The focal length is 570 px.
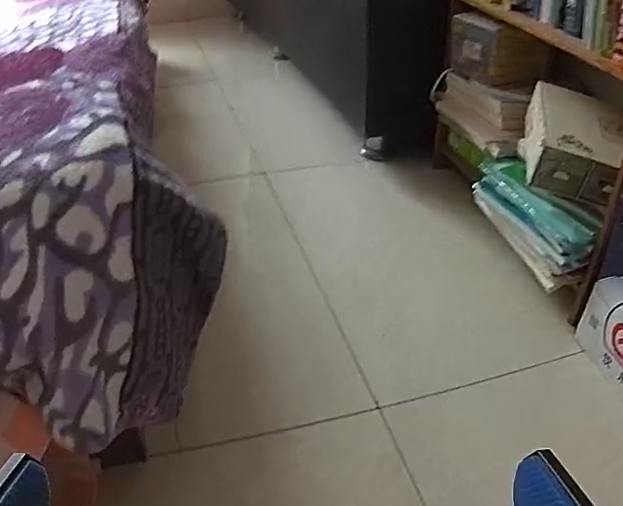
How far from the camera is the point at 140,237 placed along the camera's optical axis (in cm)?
43.6

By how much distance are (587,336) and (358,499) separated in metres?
0.40

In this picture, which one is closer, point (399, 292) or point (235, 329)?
point (235, 329)

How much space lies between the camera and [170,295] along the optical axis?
0.47 meters

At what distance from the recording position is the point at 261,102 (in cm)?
141.1

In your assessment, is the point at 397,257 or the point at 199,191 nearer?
the point at 397,257

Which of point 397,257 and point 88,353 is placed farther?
point 397,257

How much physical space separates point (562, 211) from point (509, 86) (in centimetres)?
28.4

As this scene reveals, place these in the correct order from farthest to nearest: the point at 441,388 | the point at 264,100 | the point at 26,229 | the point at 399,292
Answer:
1. the point at 264,100
2. the point at 399,292
3. the point at 441,388
4. the point at 26,229

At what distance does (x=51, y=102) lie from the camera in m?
0.50

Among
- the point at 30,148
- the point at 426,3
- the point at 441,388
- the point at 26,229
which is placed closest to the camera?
the point at 26,229

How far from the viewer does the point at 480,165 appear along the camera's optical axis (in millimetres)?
956

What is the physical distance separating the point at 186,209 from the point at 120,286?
8.6 cm

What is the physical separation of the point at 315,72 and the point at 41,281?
1.05 m

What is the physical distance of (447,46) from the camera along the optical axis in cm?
98.7

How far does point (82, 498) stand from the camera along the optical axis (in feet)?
1.74

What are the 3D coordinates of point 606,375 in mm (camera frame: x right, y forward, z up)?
(400, 689, -156)

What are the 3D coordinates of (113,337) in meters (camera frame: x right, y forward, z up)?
(-0.149, 0.411, -0.062)

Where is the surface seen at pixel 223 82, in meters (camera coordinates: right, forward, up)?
(-0.241, 1.539, 0.477)

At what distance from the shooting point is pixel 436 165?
114.1cm

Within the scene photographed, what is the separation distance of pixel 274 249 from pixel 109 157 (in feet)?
1.64

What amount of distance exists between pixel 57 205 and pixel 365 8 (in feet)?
2.38

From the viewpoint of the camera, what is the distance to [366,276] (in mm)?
860
